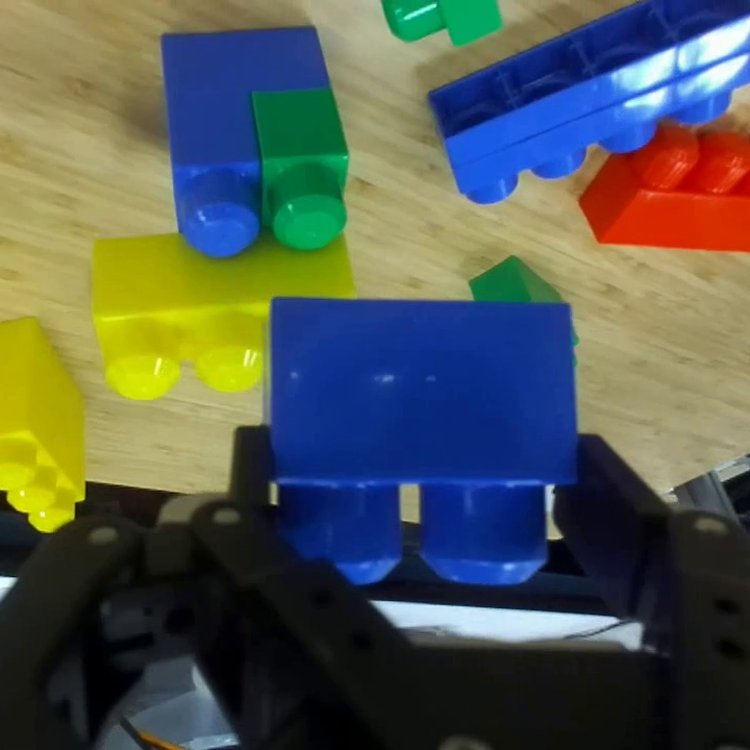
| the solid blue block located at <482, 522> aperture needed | 2.5 cm |
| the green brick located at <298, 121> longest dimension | 6.1 cm |
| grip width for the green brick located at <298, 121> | 3.0 cm |
